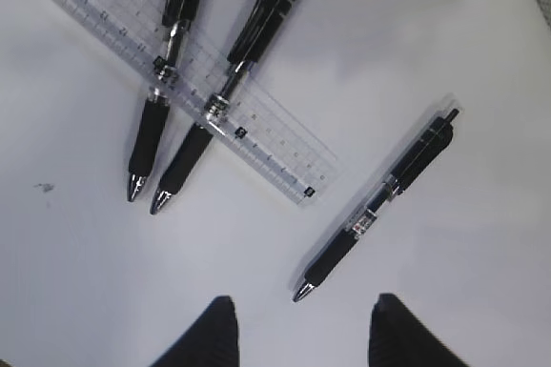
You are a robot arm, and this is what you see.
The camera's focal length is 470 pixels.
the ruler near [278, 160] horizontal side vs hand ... left
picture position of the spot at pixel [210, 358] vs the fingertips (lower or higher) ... lower
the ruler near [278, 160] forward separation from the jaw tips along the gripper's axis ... 14.8 centimeters
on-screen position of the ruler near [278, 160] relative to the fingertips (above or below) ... above
